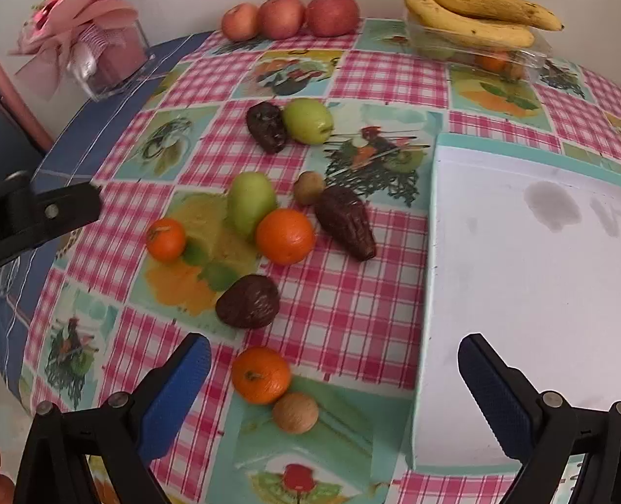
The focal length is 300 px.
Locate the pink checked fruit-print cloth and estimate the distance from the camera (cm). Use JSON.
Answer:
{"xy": [383, 77], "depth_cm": 27.5}

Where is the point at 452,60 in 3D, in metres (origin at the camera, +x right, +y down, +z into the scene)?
(0.165, -0.231, 0.276)

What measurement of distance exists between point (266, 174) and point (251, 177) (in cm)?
4.6

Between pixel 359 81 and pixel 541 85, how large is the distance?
0.792 ft

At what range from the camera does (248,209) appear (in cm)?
19.8

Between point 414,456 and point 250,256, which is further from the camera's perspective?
point 250,256

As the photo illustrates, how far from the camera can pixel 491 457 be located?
0.417 feet

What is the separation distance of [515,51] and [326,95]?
220 mm

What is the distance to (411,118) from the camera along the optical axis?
0.245m

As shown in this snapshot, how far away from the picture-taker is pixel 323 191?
197 millimetres

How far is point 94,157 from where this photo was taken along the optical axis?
33.4 cm

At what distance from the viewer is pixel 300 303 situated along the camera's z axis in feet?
0.645

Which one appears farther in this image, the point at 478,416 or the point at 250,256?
the point at 250,256

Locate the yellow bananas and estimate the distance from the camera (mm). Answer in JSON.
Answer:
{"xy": [476, 16], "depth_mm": 235}

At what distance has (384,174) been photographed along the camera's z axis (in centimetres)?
22.8

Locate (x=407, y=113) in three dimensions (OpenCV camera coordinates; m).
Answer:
(0.088, -0.130, 0.248)

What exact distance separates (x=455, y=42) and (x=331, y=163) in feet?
0.676

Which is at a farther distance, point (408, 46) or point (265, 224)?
point (408, 46)

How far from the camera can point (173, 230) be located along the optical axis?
0.697 feet
